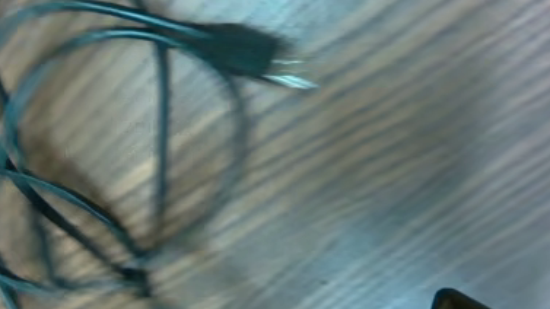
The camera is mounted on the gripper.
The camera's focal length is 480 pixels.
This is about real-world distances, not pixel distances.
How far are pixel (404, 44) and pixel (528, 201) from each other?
7.4 centimetres
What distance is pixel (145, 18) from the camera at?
19.0 centimetres
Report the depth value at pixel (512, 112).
18.6 centimetres
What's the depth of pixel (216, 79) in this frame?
19.3 centimetres
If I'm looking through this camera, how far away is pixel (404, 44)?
18.4 centimetres
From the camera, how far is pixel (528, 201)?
19.2 centimetres
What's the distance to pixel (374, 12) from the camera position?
18.2 centimetres
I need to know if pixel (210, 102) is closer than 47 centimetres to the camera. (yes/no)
yes
